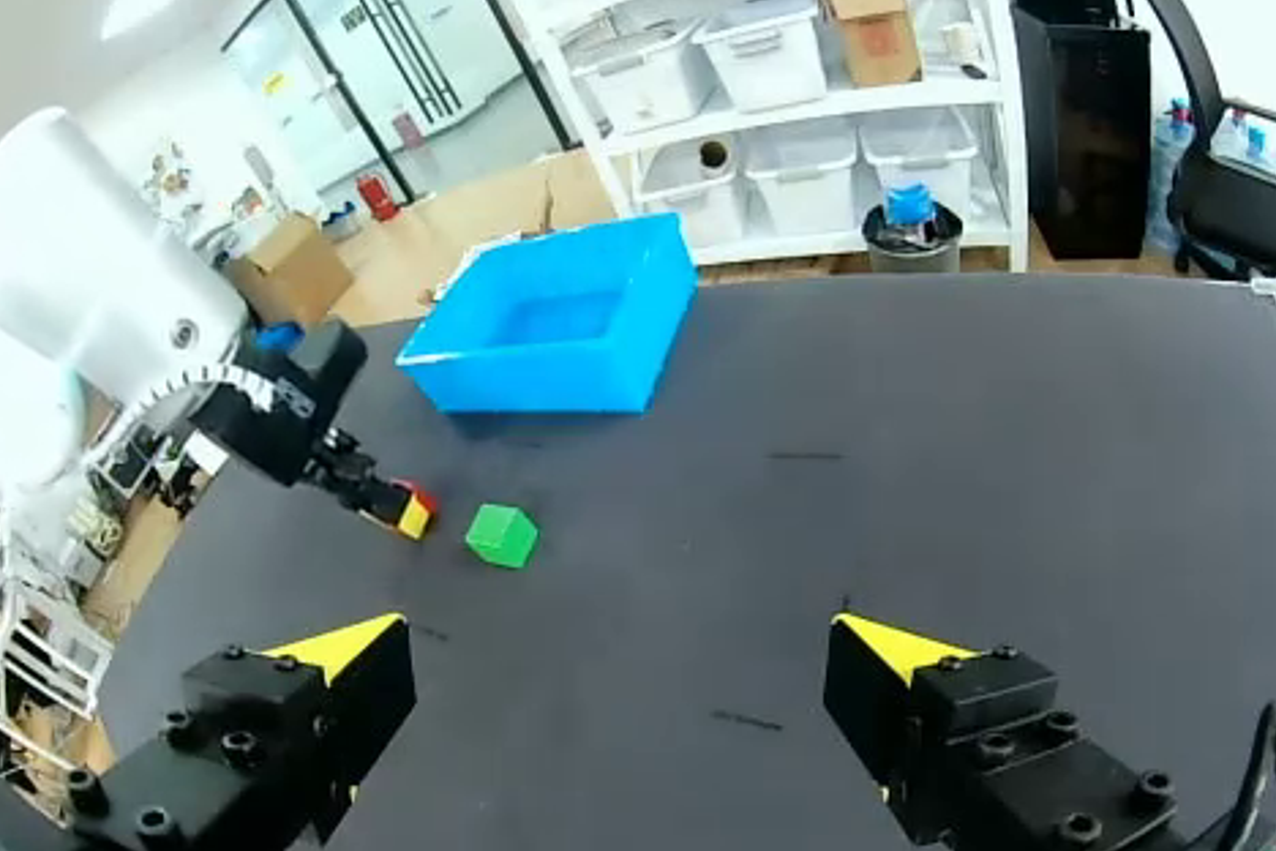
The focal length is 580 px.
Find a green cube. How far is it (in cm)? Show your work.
Pixel: (503, 533)
Edge pixels: (473, 522), (536, 549)
Span in the image = √((536 - 473)² + (549 - 522)²) = 69 px
True span ≈ 4.4 cm
Distance from the camera = focal length · true span / span in the image = 580 · 4.4 / 69 = 37.0 cm
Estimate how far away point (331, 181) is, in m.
4.03
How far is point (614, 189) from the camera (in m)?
1.57
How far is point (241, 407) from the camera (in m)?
0.27
